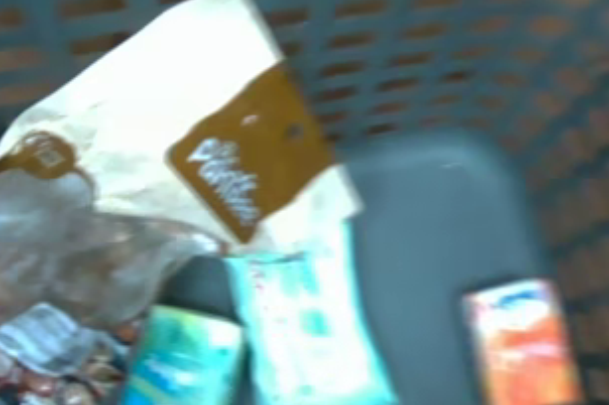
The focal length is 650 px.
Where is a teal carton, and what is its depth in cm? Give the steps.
Pixel: (183, 380)
Edges: (131, 371), (230, 398)
Size in the image = sqrt((230 - 131)^2 + (398 - 371)^2) = 103 px
True size ≈ 5.4 cm
Depth = focal length * true size / size in the image = 650 * 5.4 / 103 = 34.1 cm
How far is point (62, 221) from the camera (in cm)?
30.3
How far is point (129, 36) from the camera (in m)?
0.252
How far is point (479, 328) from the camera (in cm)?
40.4
